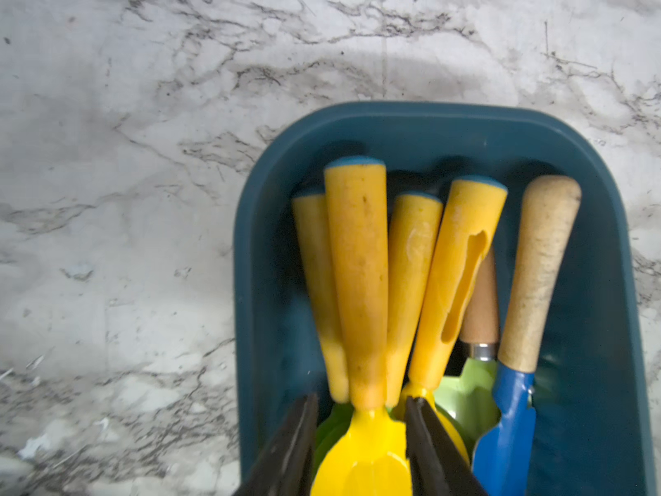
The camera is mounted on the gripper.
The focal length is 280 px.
Looking through the camera, the rounded teal plastic storage box at (431,114) is about 10.6 centimetres away.
Between the point at (47,176) and the yellow plastic shovel at (358,279), the nearer to the camera turns out to be the yellow plastic shovel at (358,279).
From the viewpoint of this photo, the point at (108,76) is 16.2 centimetres away.
Relative to the camera, the point at (331,44) sits at a depth of 17.3 centimetres.
Between the rounded teal plastic storage box at (431,114) and the point at (440,65), the distance is 10.2 centimetres.
The z-distance from the camera to the point at (440,65) is 17.8 centimetres.
